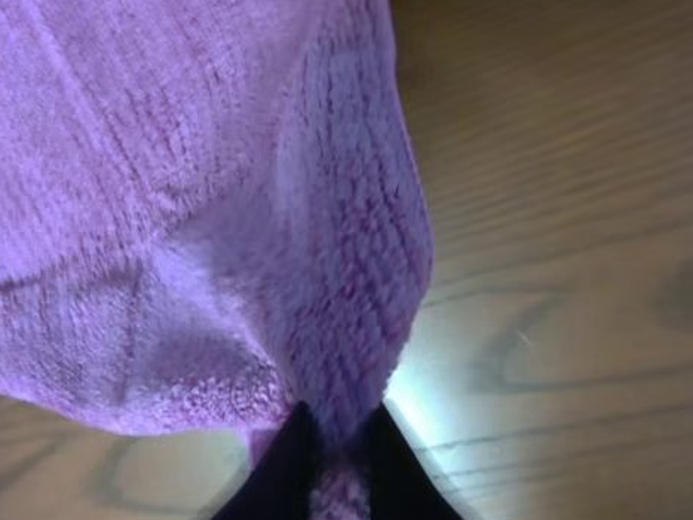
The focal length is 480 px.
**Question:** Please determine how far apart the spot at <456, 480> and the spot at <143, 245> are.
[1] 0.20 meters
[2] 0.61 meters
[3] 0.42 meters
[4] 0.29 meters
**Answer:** [1]

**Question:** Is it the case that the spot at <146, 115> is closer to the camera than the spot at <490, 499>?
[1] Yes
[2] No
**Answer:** [1]

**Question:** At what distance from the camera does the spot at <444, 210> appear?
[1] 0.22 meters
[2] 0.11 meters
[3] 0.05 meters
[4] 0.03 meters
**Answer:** [1]

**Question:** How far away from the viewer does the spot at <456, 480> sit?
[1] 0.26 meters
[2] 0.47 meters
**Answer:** [1]

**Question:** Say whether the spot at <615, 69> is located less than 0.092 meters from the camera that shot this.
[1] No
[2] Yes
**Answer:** [1]

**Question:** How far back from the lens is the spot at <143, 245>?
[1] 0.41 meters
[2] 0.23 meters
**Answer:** [2]

